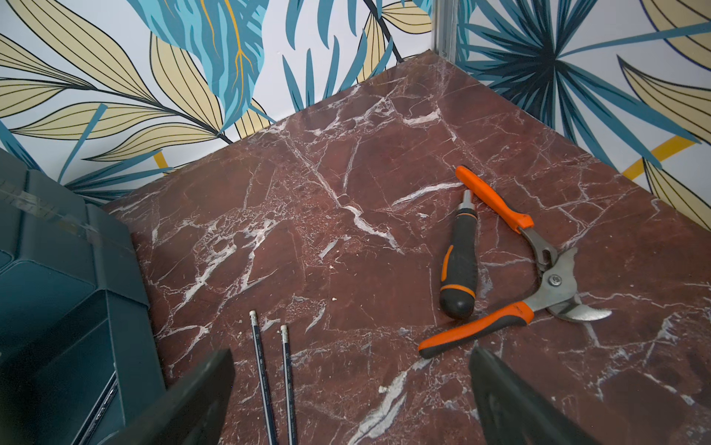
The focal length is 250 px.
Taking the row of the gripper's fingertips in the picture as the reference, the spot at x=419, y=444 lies below it.
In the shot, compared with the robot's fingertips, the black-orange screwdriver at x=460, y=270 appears higher.
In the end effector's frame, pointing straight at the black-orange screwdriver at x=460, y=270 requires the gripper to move down.
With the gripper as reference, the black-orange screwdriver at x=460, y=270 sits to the right.
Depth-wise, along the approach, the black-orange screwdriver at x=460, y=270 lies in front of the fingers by 14.1 cm.
